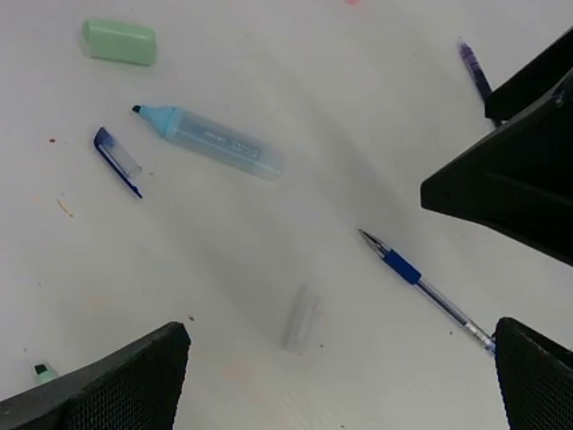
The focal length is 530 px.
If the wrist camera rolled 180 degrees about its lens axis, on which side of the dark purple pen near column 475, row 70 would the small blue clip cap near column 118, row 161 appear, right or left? right
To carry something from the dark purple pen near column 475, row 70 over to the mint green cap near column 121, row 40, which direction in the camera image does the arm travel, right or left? left
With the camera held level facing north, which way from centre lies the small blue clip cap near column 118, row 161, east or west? west
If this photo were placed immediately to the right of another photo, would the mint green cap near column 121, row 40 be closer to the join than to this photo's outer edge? yes
